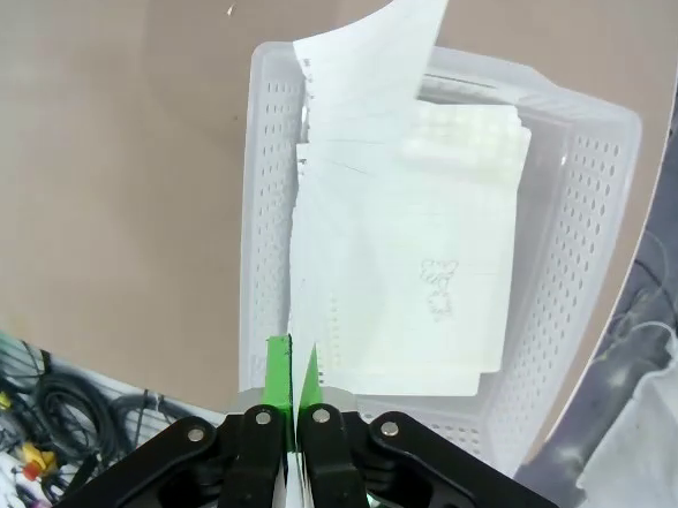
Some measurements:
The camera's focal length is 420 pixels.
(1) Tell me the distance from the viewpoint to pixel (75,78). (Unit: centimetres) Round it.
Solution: About 29cm.
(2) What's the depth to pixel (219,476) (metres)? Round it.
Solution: About 0.09m.
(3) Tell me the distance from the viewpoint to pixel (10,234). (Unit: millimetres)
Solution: About 353mm.
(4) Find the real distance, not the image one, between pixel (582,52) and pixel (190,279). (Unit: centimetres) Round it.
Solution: About 35cm.
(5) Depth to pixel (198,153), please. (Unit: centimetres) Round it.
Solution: About 30cm.
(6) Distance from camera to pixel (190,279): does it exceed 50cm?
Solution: No.
